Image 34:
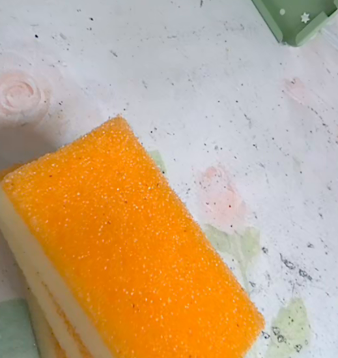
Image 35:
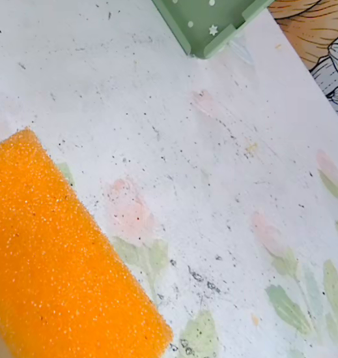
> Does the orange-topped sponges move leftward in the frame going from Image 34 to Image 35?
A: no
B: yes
B
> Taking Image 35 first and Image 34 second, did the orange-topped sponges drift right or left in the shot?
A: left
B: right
B
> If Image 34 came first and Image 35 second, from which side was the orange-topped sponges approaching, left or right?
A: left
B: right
B
